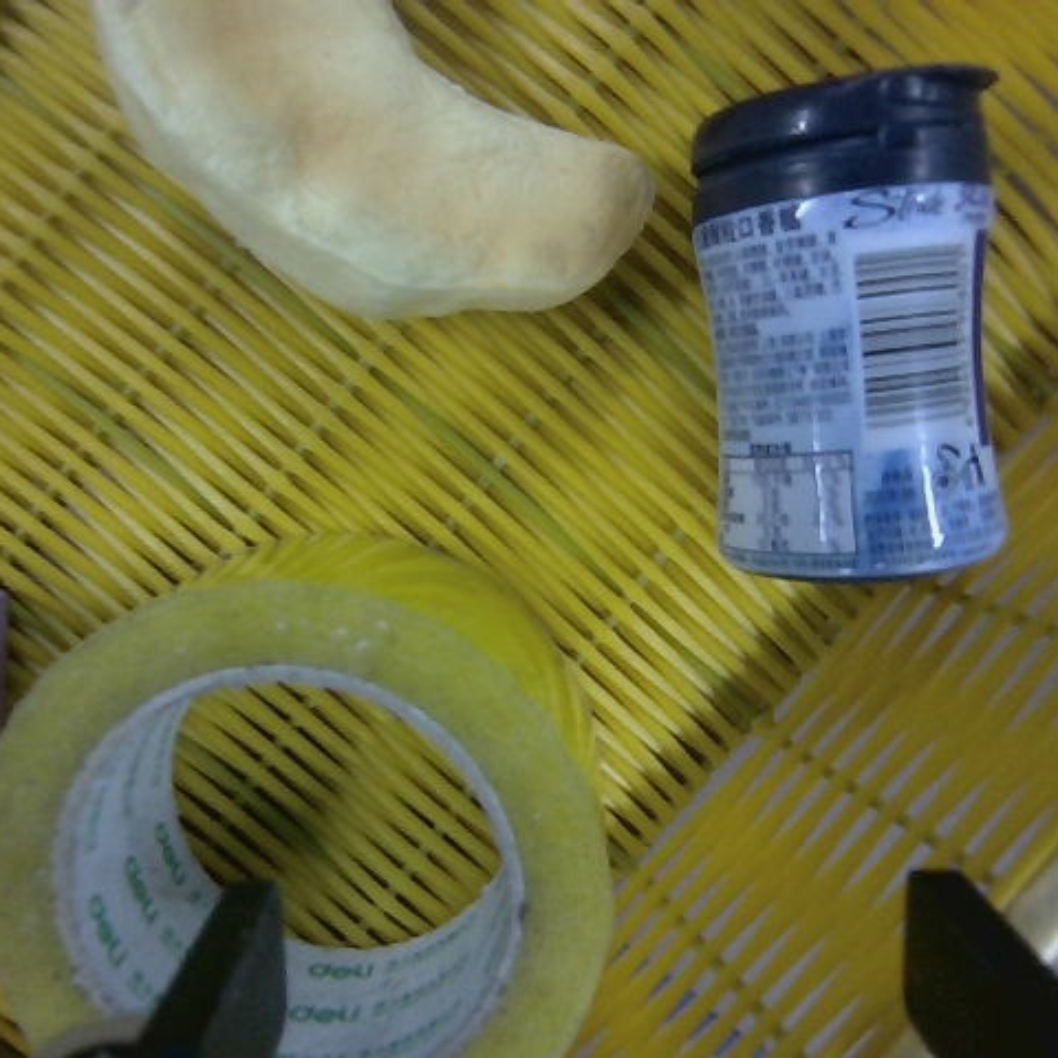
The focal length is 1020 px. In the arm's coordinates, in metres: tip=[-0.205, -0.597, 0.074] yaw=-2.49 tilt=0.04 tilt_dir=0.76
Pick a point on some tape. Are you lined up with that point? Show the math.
Tape: at (93, 887)
Spot straight below the gripper: (587, 876)
Offset right in the picture ≈ -0.089 m
Offset up in the picture ≈ -0.008 m
Picture right, in the arm's axes = (cos(yaw), sin(yaw)) = (cos(-2.49), sin(-2.49)) = (-0.795, -0.606)
Picture up, in the arm's axes = (-sin(yaw), cos(yaw)) = (0.606, -0.795)
Move = offset right × picture right + offset up × picture up = -0.089 × (-0.795, -0.606) + (-0.008) × (0.606, -0.795) = (0.066, 0.060) m
New position = tip + move = (-0.205, -0.597) + (0.066, 0.060) = (-0.139, -0.537) m
Distance to move = √(0.066² + 0.060²) = 0.089 m
Lined up (within 0.02 m)? 0.089 ≥ 0.02, so no
